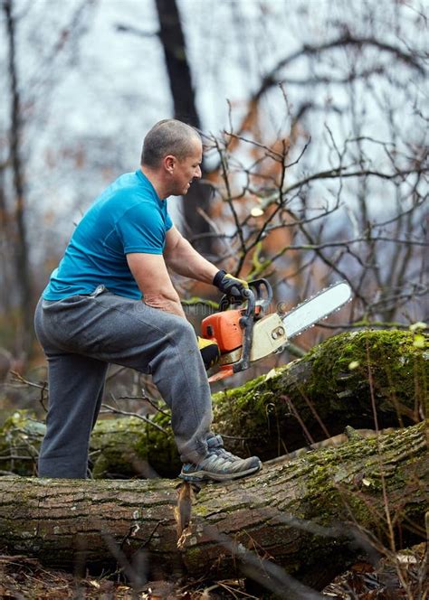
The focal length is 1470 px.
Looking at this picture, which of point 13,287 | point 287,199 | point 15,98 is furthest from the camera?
point 13,287

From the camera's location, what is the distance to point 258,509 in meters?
5.99

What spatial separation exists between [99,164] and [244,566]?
39751 millimetres

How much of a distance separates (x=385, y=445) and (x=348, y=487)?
0.88ft

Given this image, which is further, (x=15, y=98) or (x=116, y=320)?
(x=15, y=98)

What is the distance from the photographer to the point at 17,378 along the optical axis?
904 centimetres

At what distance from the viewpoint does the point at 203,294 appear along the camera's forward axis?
1928 centimetres

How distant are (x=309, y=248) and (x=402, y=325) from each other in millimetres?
1687

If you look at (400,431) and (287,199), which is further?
(287,199)

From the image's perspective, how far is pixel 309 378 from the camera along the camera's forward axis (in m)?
7.28

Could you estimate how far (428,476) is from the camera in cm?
543

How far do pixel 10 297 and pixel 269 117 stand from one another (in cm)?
4251

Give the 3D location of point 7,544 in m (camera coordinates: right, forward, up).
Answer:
(-0.90, 6.42, -1.07)

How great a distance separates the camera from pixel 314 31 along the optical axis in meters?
17.0

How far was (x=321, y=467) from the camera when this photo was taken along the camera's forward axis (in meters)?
6.03

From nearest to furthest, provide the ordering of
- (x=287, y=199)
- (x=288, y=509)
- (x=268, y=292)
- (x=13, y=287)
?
(x=288, y=509), (x=268, y=292), (x=287, y=199), (x=13, y=287)

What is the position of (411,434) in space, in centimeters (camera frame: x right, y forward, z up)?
(78, 580, -53)

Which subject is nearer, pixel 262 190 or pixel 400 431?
pixel 400 431

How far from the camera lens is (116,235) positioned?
667cm

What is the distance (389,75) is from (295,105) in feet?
13.4

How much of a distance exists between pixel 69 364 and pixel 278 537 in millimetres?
1830

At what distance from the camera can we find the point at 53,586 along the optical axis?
6062 mm

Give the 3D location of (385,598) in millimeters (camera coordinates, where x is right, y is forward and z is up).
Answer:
(694, 5980, -1217)
